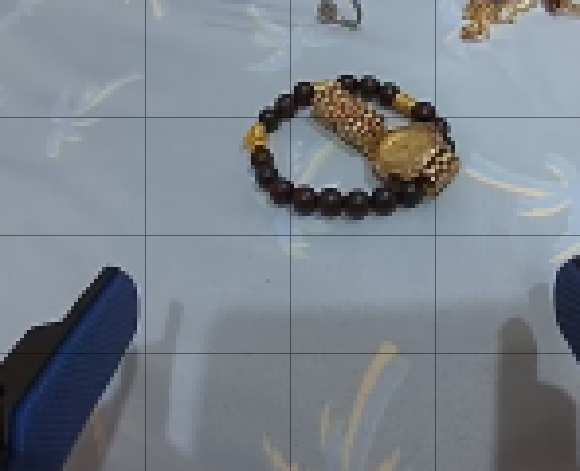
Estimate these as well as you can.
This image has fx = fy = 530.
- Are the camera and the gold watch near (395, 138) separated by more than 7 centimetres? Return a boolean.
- True
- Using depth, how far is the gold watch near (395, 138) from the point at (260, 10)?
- Around 10.5 centimetres, point to point.
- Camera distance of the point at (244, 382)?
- 13.9 centimetres or so.
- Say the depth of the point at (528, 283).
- 13.6 centimetres.
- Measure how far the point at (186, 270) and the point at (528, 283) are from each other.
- The distance is about 9.9 centimetres.
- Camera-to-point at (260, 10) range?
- 22.6 centimetres, roughly.
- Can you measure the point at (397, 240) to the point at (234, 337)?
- About 5.4 centimetres, straight-line.
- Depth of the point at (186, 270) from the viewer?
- Roughly 16.1 centimetres from the viewpoint.
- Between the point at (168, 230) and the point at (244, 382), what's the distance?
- About 5.8 centimetres apart.
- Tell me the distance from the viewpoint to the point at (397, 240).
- Maybe 15.3 centimetres.
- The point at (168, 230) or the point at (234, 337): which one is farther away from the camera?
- The point at (168, 230), it's more distant.
